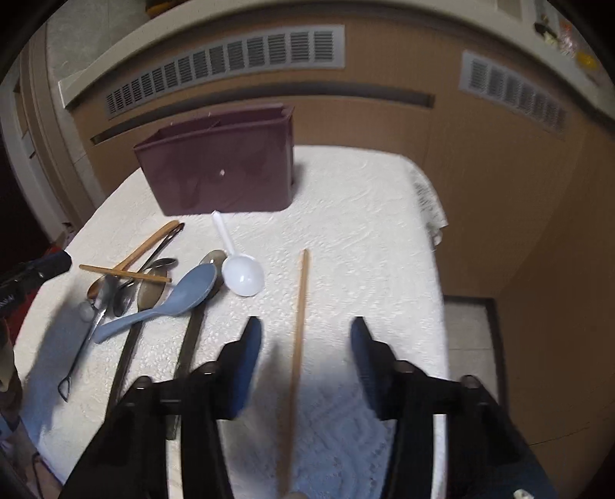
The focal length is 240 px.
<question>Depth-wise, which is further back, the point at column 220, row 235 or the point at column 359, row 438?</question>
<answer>the point at column 220, row 235</answer>
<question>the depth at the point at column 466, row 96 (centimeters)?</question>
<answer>about 25.0cm</answer>
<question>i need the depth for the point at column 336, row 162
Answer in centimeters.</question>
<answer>about 33.7cm</answer>
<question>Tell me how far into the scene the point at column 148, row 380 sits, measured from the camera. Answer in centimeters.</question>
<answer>about 6.7cm</answer>
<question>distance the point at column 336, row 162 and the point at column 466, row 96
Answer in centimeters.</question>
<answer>about 26.5cm</answer>
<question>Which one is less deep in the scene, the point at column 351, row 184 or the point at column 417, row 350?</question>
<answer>the point at column 417, row 350</answer>
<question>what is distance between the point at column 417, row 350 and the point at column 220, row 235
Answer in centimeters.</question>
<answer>about 21.4cm</answer>
